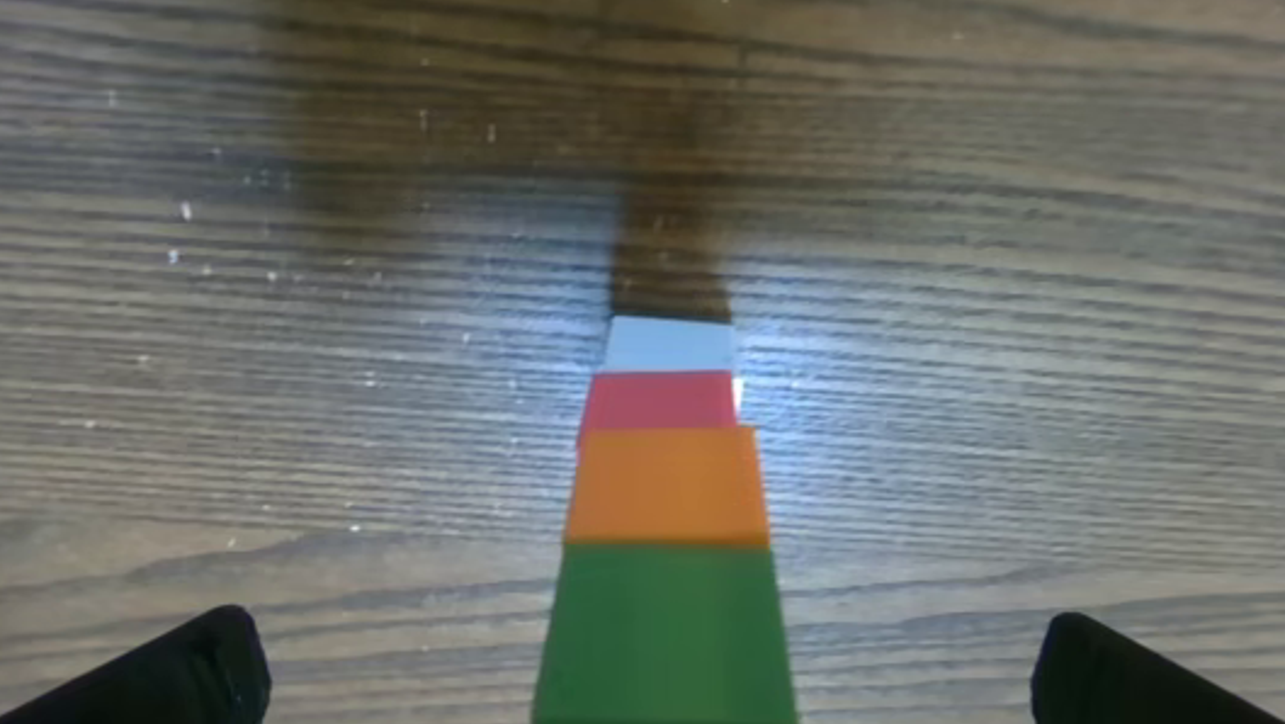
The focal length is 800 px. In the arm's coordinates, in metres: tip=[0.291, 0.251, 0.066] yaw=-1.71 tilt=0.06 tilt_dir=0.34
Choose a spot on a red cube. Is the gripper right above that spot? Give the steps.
Red cube: at (664, 399)
Where the gripper would land: (652, 650)
Gap right in the picture ~ 0.001 m
Gap up in the picture ~ 0.017 m
Picture right, in the arm's axes = (cos(yaw), sin(yaw)) = (cos(-1.71), sin(-1.71)) = (-0.139, -0.990)
Picture up, in the arm's axes = (-sin(yaw), cos(yaw)) = (0.990, -0.139)
Move = gap right * picture right + gap up * picture up = 0.001 * (-0.139, -0.990) + 0.017 * (0.990, -0.139) = (0.017, -0.003) m
Goal = tip + move = (0.291, 0.251) + (0.017, -0.003) = (0.308, 0.248) m
Distance to move = sqrt(0.017**2 + (-0.003)**2) = 0.017 m
Lined up (within 0.02 m)? 0.017 < 0.02, so yes
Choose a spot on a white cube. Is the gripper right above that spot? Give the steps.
White cube: at (671, 346)
Where the gripper would land: (652, 650)
Gap right in the picture ~ 0.001 m
Gap up in the picture ~ 0.013 m
Picture right, in the arm's axes = (cos(yaw), sin(yaw)) = (cos(-1.71), sin(-1.71)) = (-0.139, -0.990)
Picture up, in the arm's axes = (-sin(yaw), cos(yaw)) = (0.990, -0.139)
Move = gap right * picture right + gap up * picture up = 0.001 * (-0.139, -0.990) + 0.013 * (0.990, -0.139) = (0.013, -0.003) m
Goal = tip + move = (0.291, 0.251) + (0.013, -0.003) = (0.304, 0.248) m
Distance to move = sqrt(0.013**2 + (-0.003)**2) = 0.013 m
Lined up (within 0.02 m)? 0.013 < 0.02, so yes
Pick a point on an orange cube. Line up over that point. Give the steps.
Orange cube: at (666, 487)
Where the gripper would land: (652, 650)
Gap right in the picture ~ 0.001 m
Gap up in the picture ~ 0.015 m
Picture right, in the arm's axes = (cos(yaw), sin(yaw)) = (cos(-1.71), sin(-1.71)) = (-0.139, -0.990)
Picture up, in the arm's axes = (-sin(yaw), cos(yaw)) = (0.990, -0.139)
Move = gap right * picture right + gap up * picture up = 0.001 * (-0.139, -0.990) + 0.015 * (0.990, -0.139) = (0.015, -0.003) m
Goal = tip + move = (0.291, 0.251) + (0.015, -0.003) = (0.306, 0.248) m
Distance to move = sqrt(0.015**2 + (-0.003)**2) = 0.015 m
Already lined up (within 0.02 m)? 0.015 < 0.02, so yes
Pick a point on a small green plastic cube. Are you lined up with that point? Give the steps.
Small green plastic cube: at (666, 654)
Where the gripper would land: (652, 650)
Gap right in the picture ~ 0.003 m
Gap up in the picture ~ 0.010 m
Picture right, in the arm's axes = (cos(yaw), sin(yaw)) = (cos(-1.71), sin(-1.71)) = (-0.139, -0.990)
Picture up, in the arm's axes = (-sin(yaw), cos(yaw)) = (0.990, -0.139)
Move = gap right * picture right + gap up * picture up = 0.003 * (-0.139, -0.990) + 0.010 * (0.990, -0.139) = (0.009, -0.004) m
Goal = tip + move = (0.291, 0.251) + (0.009, -0.004) = (0.300, 0.247) m
Distance to move = sqrt(0.009**2 + (-0.004)**2) = 0.010 m
Lined up (within 0.02 m)? 0.010 < 0.02, so yes
